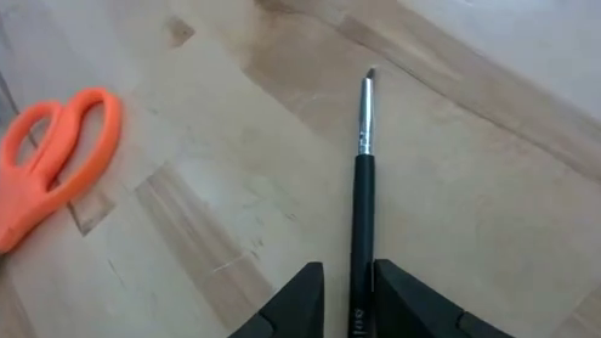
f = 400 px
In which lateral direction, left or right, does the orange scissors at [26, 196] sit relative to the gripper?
I'm going with left.
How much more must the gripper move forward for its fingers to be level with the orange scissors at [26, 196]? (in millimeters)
About 52 mm, forward only.
